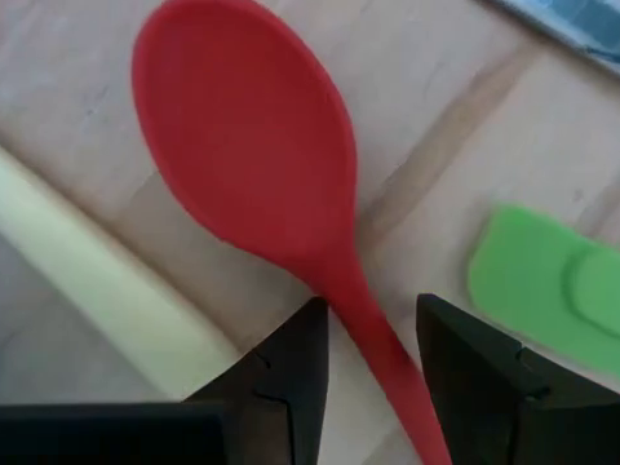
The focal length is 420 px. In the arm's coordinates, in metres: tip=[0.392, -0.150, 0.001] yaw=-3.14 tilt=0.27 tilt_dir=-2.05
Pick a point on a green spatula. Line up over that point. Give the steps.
Green spatula: at (579, 291)
Going straight down, the gripper lands at: (368, 309)
Error right in the image ≈ 0.056 m
Error up in the image ≈ 0.005 m
Image right, in the arm's axes = (cos(yaw), sin(yaw)) = (cos(-3.14), sin(-3.14)) = (-1.000, -0.002)
Image up, in the arm's axes = (-sin(yaw), cos(yaw)) = (0.002, -1.000)
Move = error right * image right + error up * image up = 0.056 * (-1.000, -0.002) + 0.005 * (0.002, -1.000) = (-0.056, -0.005) m
Goal = tip + move = (0.392, -0.150) + (-0.056, -0.005) = (0.336, -0.155) m
Length of the move = sqrt((-0.056)^2 + (-0.005)^2) = 0.056 m
Lined up already (within 0.02 m)? 0.056 >= 0.02, so no
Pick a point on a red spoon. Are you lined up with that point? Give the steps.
Red spoon: at (242, 142)
Going straight down, the gripper lands at: (368, 309)
Error right in the image ≈ -0.031 m
Error up in the image ≈ 0.043 m
Image right, in the arm's axes = (cos(yaw), sin(yaw)) = (cos(-3.14), sin(-3.14)) = (-1.000, -0.002)
Image up, in the arm's axes = (-sin(yaw), cos(yaw)) = (0.002, -1.000)
Move = error right * image right + error up * image up = -0.031 * (-1.000, -0.002) + 0.043 * (0.002, -1.000) = (0.031, -0.043) m
Goal = tip + move = (0.392, -0.150) + (0.031, -0.043) = (0.423, -0.193) m
Length of the move = sqrt(0.031^2 + (-0.043)^2) = 0.053 m
Lined up (within 0.02 m)? 0.053 >= 0.02, so no
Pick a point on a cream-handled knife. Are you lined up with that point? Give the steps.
Cream-handled knife: at (56, 258)
Going straight down, the gripper lands at: (368, 309)
Error right in the image ≈ -0.073 m
Error up in the image ≈ 0.017 m
Image right, in the arm's axes = (cos(yaw), sin(yaw)) = (cos(-3.14), sin(-3.14)) = (-1.000, -0.002)
Image up, in the arm's axes = (-sin(yaw), cos(yaw)) = (0.002, -1.000)
Move = error right * image right + error up * image up = -0.073 * (-1.000, -0.002) + 0.017 * (0.002, -1.000) = (0.073, -0.017) m
Goal = tip + move = (0.392, -0.150) + (0.073, -0.017) = (0.465, -0.167) m
Length of the move = sqrt(0.073^2 + (-0.017)^2) = 0.075 m
Lined up (within 0.02 m)? 0.075 >= 0.02, so no
